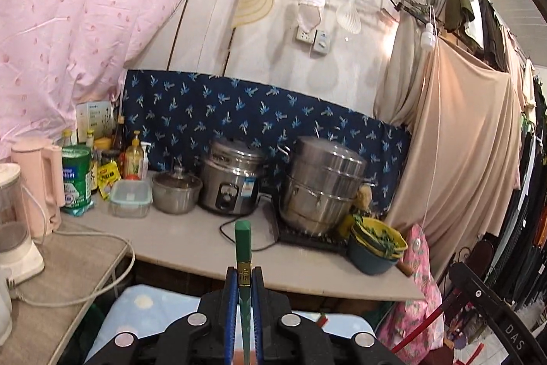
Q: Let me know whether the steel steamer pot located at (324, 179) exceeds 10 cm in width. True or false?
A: true
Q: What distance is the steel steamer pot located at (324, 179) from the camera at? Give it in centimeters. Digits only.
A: 74.3
